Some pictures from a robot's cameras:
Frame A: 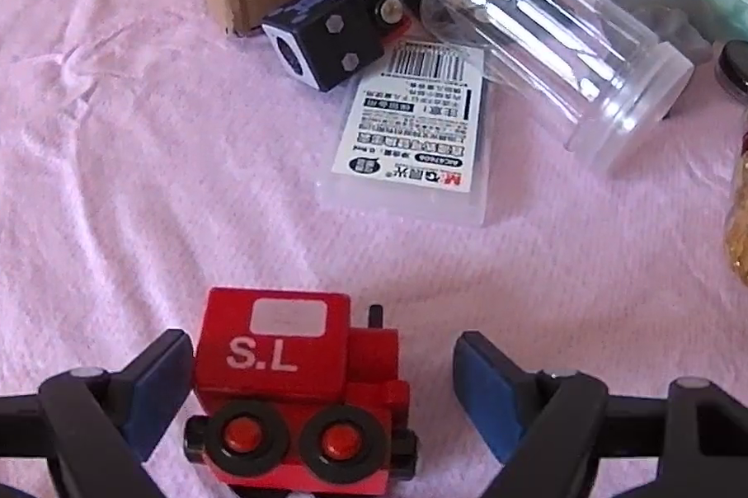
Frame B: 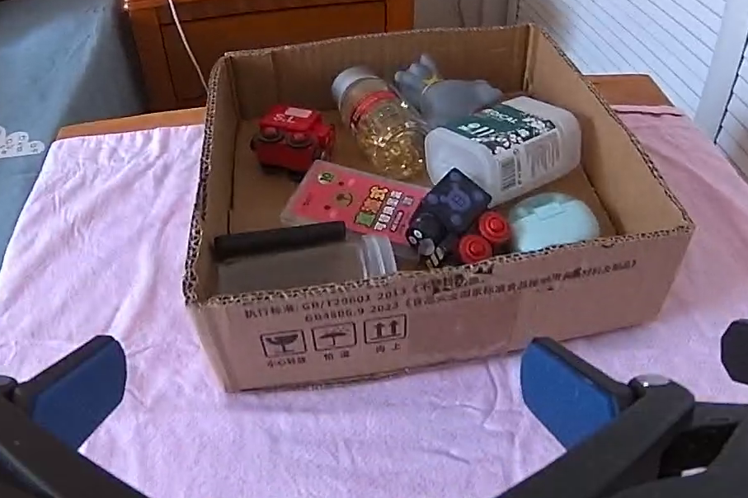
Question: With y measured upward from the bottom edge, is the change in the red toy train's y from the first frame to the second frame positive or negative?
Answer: Positive

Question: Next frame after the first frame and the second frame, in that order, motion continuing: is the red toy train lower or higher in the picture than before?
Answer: Higher

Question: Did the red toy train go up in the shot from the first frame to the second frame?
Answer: Yes

